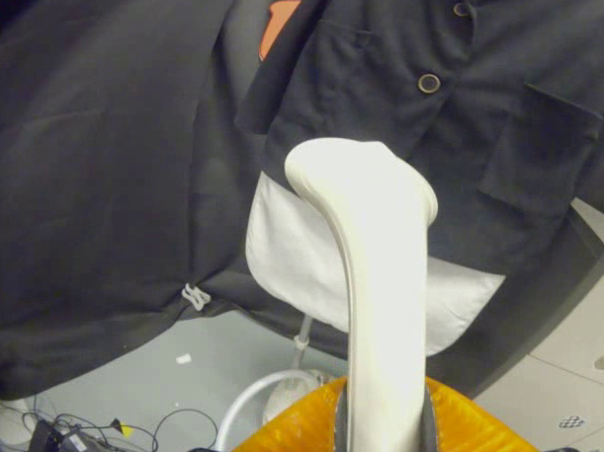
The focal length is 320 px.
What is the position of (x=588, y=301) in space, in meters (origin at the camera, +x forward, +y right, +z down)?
(0.203, 0.259, 0.075)

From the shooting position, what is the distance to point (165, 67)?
0.72 m

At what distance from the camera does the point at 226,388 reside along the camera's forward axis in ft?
3.92

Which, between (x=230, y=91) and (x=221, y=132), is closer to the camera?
(x=230, y=91)

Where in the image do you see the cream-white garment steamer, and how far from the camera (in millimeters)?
(377, 289), 126 millimeters

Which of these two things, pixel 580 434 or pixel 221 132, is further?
pixel 221 132

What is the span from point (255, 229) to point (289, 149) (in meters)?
0.13

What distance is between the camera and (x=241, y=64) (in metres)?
0.85

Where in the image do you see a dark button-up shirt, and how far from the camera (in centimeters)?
(461, 82), 26.4 centimeters

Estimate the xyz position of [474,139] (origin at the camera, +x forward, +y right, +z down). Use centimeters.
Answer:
(27.8, 16.2, -10.4)

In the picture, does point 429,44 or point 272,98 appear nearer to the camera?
point 429,44

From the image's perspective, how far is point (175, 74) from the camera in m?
0.77

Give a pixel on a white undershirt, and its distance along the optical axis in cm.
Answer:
(302, 260), 40.3 cm

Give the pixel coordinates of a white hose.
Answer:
(232,414)

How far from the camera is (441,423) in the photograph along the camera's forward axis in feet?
0.27

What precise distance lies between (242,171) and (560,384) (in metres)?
1.11

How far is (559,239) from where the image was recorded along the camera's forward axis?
28.8 centimetres

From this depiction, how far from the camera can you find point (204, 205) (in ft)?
3.86

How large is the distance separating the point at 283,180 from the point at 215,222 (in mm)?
921

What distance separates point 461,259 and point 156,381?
1.37m

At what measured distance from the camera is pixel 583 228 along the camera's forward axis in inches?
9.46
